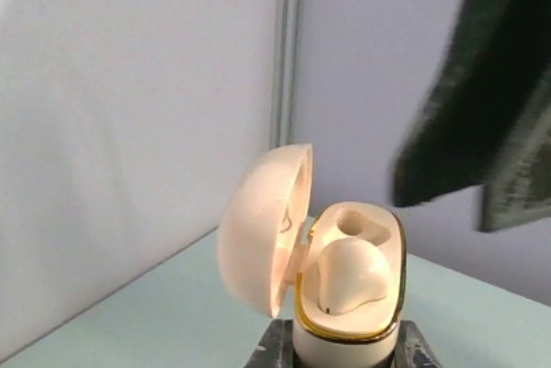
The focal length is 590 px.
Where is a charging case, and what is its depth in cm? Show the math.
Location: (339, 266)
Opposite edges: (252, 170), (389, 361)
Size in pixels = √((389 − 252)² + (361 − 170)²) = 235 px
Actual size ≈ 5.0 cm
Distance = focal length × actual size ÷ size in pixels = 590 × 5.0 ÷ 235 = 12.6 cm
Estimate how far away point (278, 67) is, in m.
0.950
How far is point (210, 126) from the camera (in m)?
0.850
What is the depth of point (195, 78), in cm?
78.5
